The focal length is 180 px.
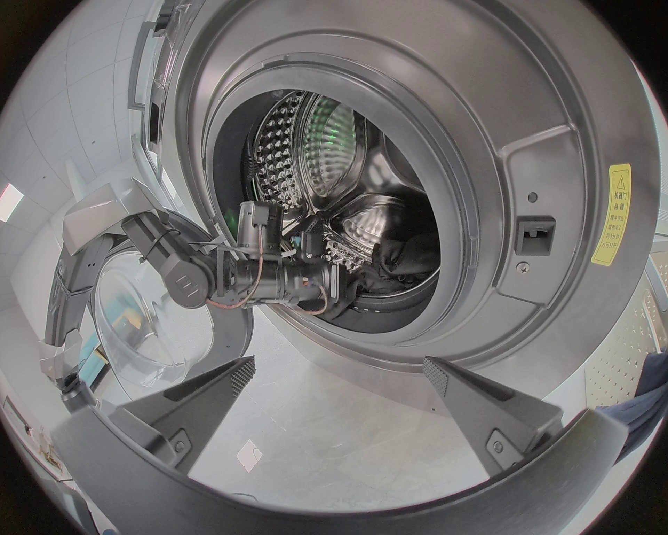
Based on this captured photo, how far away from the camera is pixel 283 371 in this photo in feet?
1.970

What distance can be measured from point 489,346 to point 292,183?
54.2 cm

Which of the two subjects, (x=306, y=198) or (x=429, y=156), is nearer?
(x=429, y=156)

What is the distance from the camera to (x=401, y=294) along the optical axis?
0.820ft

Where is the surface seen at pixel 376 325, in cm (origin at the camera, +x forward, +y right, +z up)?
(23.7, 5.7, -8.0)

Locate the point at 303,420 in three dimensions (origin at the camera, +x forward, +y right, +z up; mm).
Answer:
(428, -92, -451)

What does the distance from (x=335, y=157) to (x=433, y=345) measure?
0.420 m

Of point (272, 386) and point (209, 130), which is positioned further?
point (272, 386)

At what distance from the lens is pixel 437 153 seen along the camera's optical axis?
0.228 feet

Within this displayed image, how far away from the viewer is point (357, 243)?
0.519m

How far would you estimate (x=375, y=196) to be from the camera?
0.399m

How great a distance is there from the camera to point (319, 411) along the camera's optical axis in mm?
438

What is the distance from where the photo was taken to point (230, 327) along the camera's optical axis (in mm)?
335

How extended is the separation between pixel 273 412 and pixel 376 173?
2.446 feet

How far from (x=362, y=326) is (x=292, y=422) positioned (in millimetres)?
453

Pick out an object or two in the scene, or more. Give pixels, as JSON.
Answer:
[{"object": "black cloth", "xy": [409, 256]}]

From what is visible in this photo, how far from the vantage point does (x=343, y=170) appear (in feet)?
1.302

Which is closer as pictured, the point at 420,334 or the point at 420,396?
the point at 420,334
